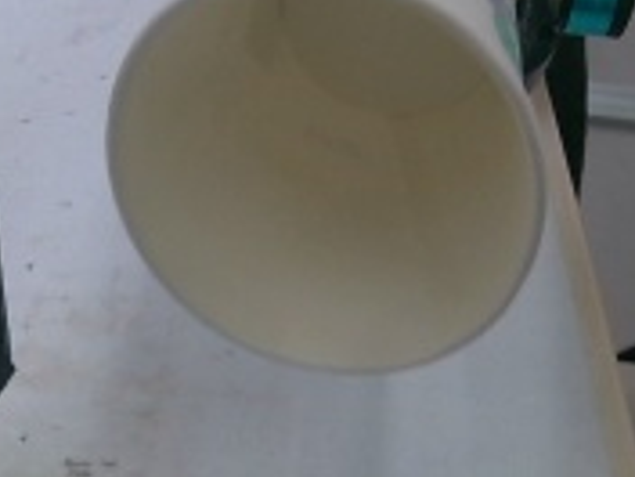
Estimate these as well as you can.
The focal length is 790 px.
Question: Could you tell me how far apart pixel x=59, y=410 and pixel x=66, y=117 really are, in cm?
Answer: 14.3 cm

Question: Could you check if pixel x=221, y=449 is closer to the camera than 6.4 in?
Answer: no

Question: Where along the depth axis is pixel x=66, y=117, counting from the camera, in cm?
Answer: 33.9 cm

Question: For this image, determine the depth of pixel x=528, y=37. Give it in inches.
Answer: 6.7 in

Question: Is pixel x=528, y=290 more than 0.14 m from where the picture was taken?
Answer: yes

